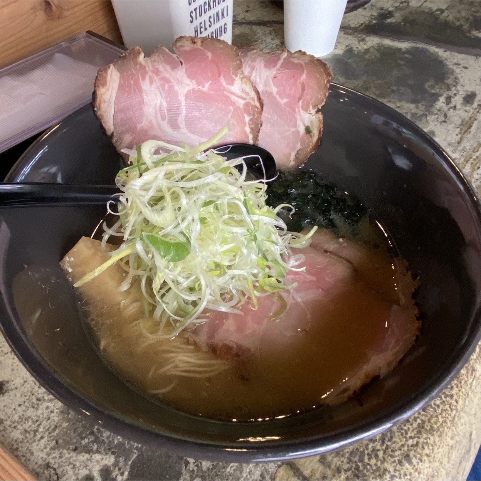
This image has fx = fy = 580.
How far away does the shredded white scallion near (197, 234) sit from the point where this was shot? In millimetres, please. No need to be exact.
233 mm

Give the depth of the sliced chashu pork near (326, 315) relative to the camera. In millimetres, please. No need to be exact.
254 mm

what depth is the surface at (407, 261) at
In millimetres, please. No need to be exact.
266 mm

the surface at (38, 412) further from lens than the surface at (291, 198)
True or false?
False

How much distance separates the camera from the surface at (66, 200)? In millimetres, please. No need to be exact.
231 mm

